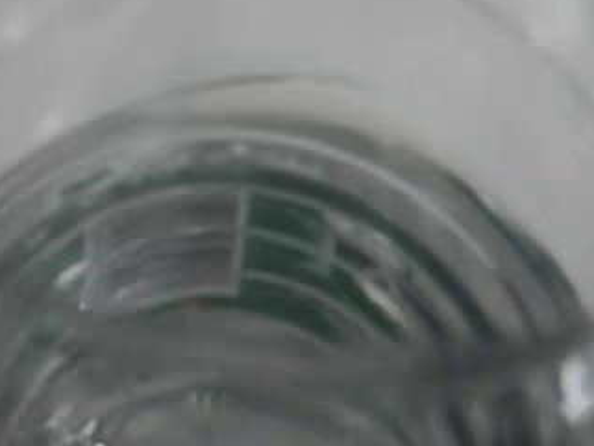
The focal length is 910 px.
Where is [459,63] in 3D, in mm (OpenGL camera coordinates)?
(46, 45, -262)

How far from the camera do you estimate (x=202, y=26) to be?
26.0 centimetres

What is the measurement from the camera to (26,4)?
258 mm

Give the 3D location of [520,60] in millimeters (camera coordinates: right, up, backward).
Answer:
(64, 47, -269)

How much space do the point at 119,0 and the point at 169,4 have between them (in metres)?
0.015

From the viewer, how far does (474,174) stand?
0.233 metres

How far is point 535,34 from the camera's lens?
27.8 cm

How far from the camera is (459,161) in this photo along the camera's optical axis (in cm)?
23.5

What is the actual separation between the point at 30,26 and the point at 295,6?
0.261 feet

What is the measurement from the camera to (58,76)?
0.784ft

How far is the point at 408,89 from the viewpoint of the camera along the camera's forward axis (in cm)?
25.1

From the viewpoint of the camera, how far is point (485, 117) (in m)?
0.247

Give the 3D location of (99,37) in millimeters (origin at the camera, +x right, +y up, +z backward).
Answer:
(-56, 53, -253)

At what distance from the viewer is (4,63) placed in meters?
0.240
